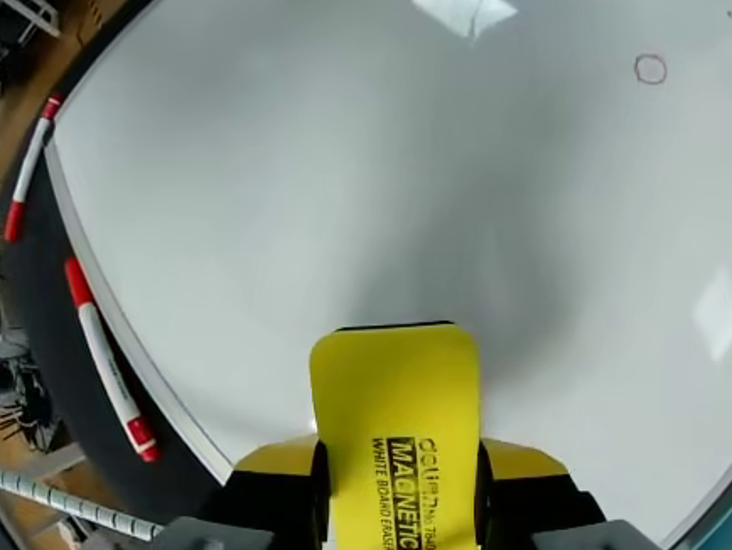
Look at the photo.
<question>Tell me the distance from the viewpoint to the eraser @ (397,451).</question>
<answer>It's roughly 8.6 centimeters from the lens.</answer>
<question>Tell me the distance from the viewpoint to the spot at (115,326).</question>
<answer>It's roughly 18.1 centimeters from the lens.</answer>
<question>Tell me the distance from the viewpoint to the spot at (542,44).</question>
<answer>It's roughly 15.1 centimeters from the lens.</answer>
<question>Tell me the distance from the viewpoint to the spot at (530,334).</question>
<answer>It's roughly 14.8 centimeters from the lens.</answer>
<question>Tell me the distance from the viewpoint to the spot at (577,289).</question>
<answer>It's roughly 14.5 centimeters from the lens.</answer>
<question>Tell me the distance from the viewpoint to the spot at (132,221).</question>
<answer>It's roughly 18.1 centimeters from the lens.</answer>
